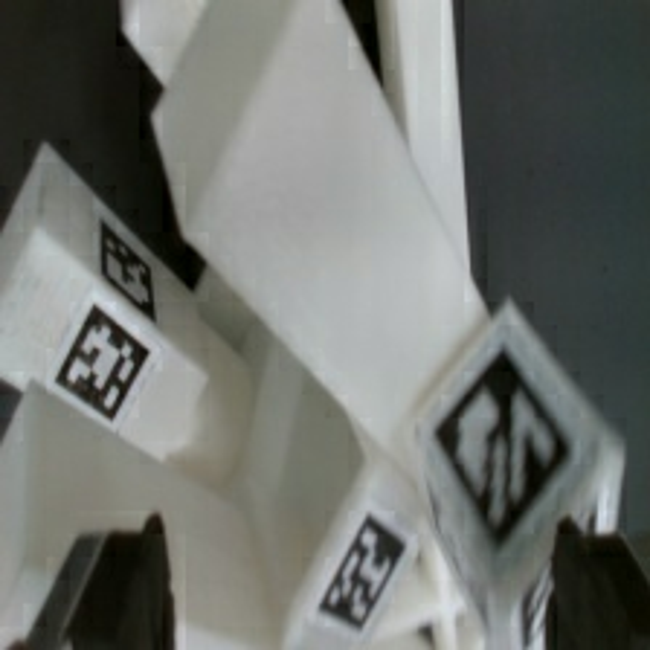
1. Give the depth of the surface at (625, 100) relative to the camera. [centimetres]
Roughly 22.0 cm.
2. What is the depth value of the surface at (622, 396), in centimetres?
Roughly 24.4 cm.
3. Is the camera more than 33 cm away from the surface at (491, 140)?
Nope.
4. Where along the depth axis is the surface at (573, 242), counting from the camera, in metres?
Roughly 0.224 m.
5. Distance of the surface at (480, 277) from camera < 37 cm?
Yep.
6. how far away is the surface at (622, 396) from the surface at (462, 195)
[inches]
Roughly 5.3 in.
